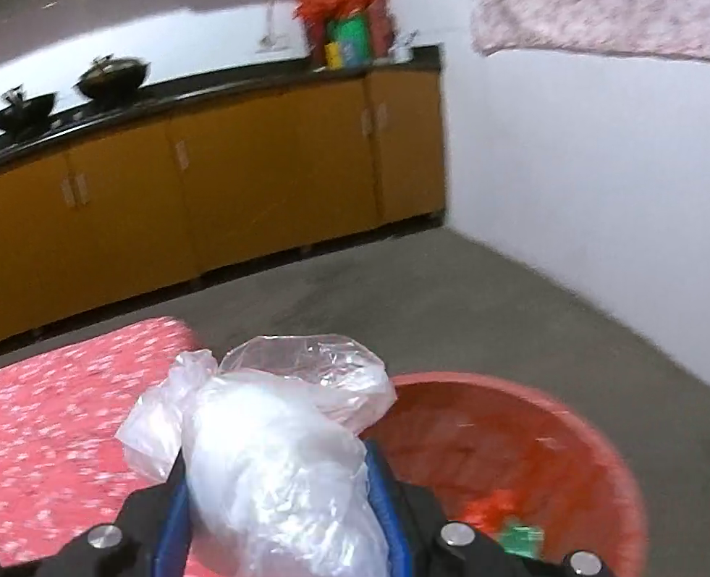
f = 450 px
distance to the point at 286,262 minus distance to the point at 635,491:
1.62 meters
range the point at 635,491 to the point at 265,30:
2.26 meters
the point at 319,89 camera range:
1.60 meters
the point at 484,554 camera distance:
0.07 meters
